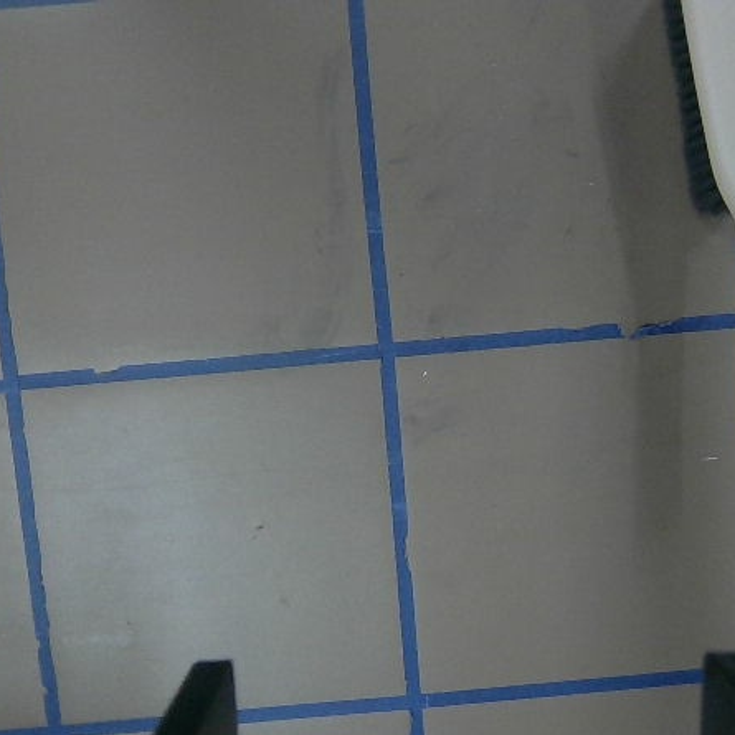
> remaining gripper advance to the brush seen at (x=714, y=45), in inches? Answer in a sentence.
The approach-axis offset between the TCP and the brush seen at (x=714, y=45) is 12.0 in.
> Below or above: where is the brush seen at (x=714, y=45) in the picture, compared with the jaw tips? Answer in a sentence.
In the picture, the brush seen at (x=714, y=45) is above the jaw tips.
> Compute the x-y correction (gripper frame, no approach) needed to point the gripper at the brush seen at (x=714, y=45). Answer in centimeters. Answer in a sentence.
The alignment correction needed for the brush seen at (x=714, y=45) in the tool frame is 16.5 cm to the right and 23.6 cm up.
